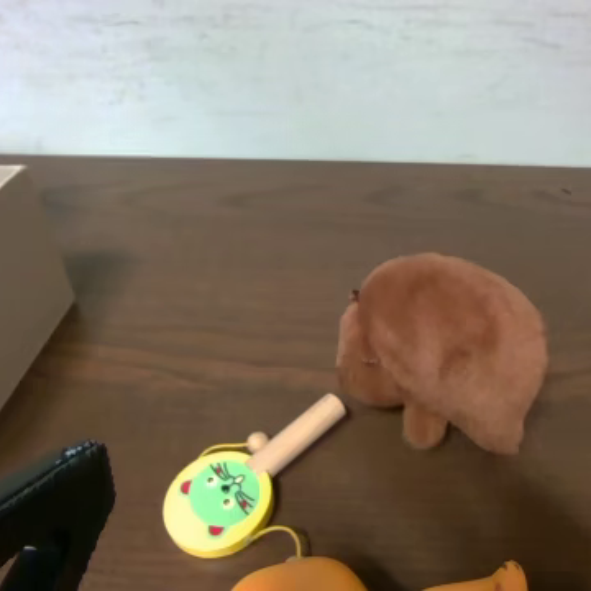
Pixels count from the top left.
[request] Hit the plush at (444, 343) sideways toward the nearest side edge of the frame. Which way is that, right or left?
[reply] right
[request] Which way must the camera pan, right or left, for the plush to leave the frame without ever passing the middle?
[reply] left
